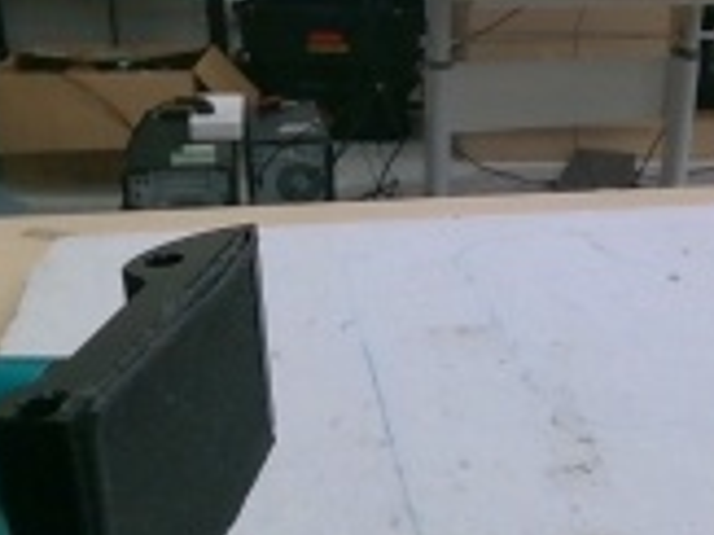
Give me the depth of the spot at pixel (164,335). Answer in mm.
81 millimetres
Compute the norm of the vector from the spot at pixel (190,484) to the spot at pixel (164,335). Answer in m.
0.014 metres
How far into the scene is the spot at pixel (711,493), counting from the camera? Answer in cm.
27.7 centimetres
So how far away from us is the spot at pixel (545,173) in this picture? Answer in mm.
2660 millimetres
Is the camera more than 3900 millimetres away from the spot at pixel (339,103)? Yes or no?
no
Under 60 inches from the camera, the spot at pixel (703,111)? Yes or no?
no
